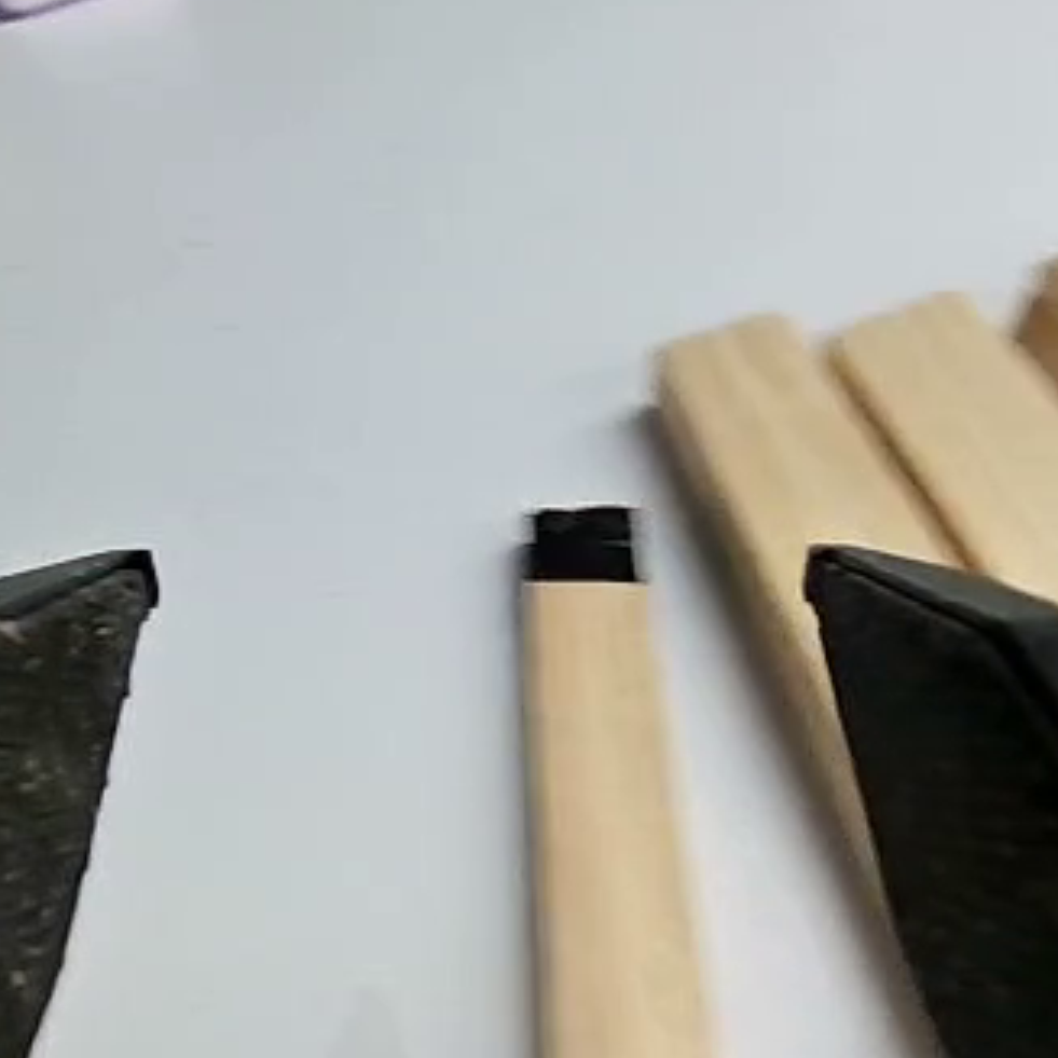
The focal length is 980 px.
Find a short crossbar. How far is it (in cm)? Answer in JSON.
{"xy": [619, 868], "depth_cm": 16.2}
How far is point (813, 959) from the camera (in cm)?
15.2
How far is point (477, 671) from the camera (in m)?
0.195
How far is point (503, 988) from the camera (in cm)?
15.3
